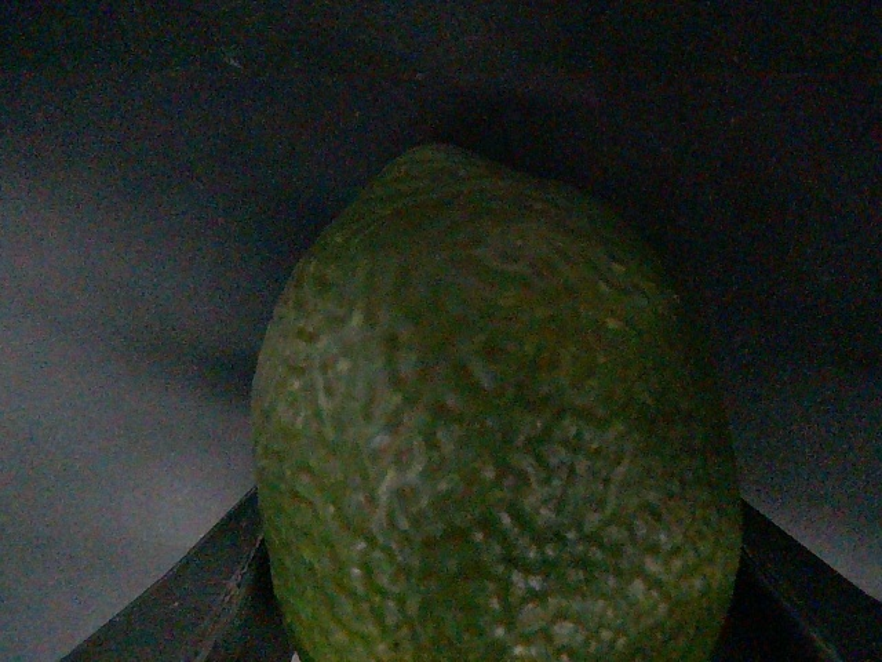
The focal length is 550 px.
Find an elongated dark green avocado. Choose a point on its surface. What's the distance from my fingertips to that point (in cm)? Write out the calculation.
Where the fingertips would meet: pixel (484, 461), depth ≈ 10.0 cm
Elongated dark green avocado: pixel (498, 462), depth ≈ 5.3 cm
Ahead = object depth - fingertip depth = 5.3 - 10.0 = -4.7 cm
Right of the fingertips ≈ -0.2 cm
Down from the fingertips ≈ -1.0 cm
Distance = sqrt(ahead^2 + right^2 + down^2) = sqrt((-4.7)^2 + (-0.2)^2 + (-1.0)^2) = 4.8 cm
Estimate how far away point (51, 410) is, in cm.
10.7
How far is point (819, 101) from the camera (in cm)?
10.0
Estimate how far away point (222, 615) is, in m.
0.061
